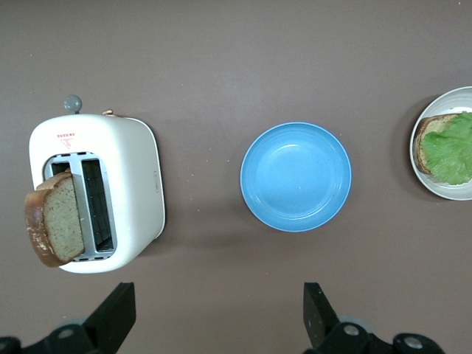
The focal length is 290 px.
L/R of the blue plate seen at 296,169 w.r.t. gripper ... right
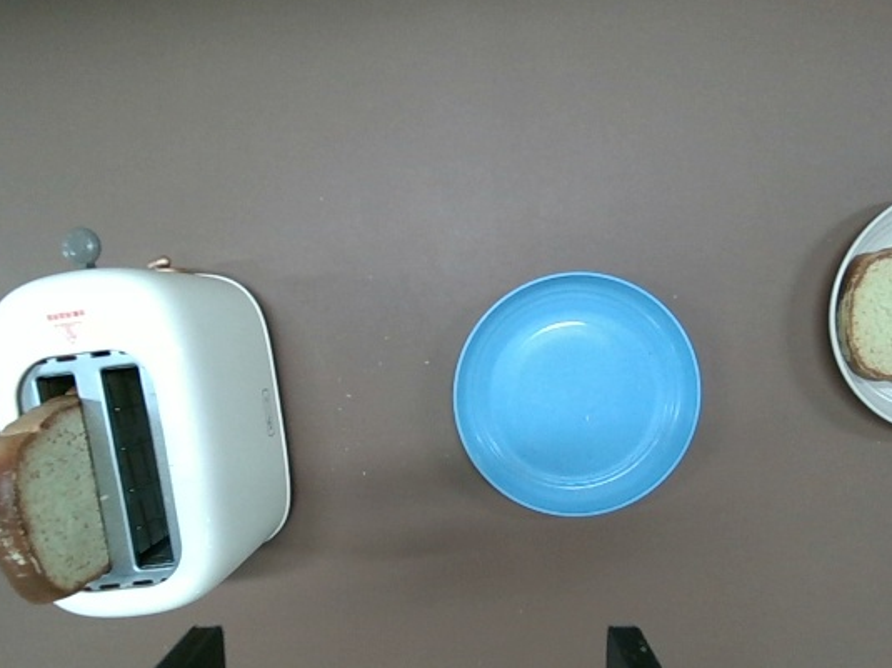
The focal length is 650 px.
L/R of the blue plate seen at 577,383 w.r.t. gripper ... right
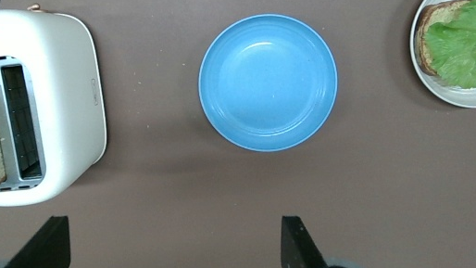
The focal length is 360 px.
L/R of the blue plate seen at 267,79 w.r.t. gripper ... right
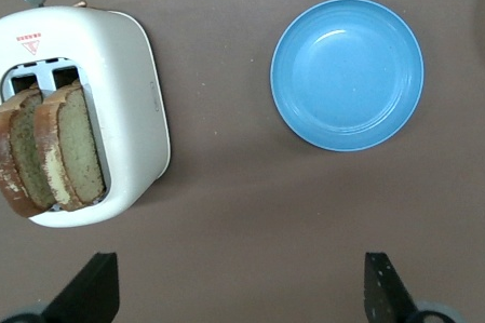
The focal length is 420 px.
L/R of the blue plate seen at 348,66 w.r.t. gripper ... right
